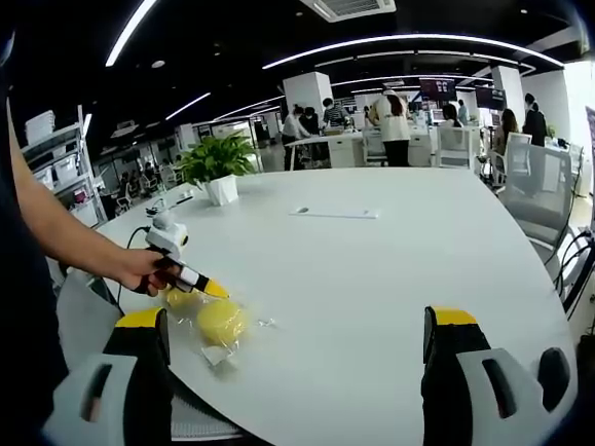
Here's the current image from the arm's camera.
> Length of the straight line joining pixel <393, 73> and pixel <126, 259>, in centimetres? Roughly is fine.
I'd say 734 centimetres.
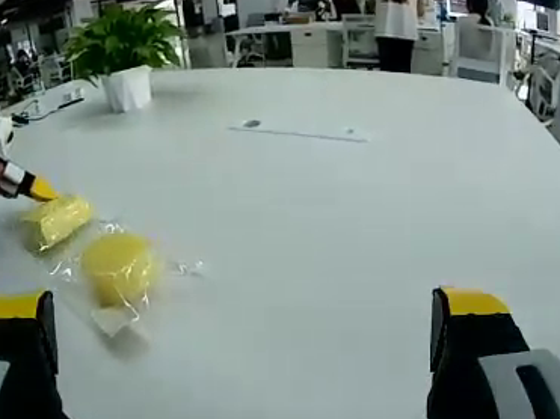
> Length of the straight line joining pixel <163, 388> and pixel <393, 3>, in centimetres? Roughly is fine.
I'd say 274 centimetres.
